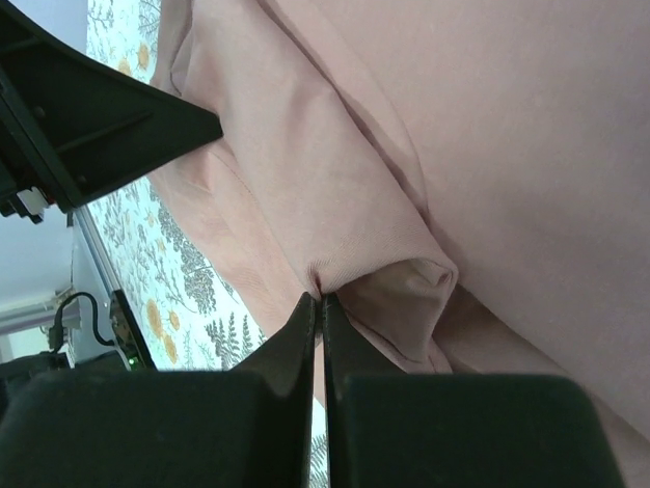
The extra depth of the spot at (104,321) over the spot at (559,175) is 449mm.
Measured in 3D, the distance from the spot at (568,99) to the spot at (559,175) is 21mm.
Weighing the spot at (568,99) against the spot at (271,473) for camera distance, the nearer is the spot at (271,473).
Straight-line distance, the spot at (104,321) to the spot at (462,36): 585mm.
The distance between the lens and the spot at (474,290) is 133mm.
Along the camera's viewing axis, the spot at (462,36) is 128mm out.
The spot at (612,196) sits 106mm from the camera.
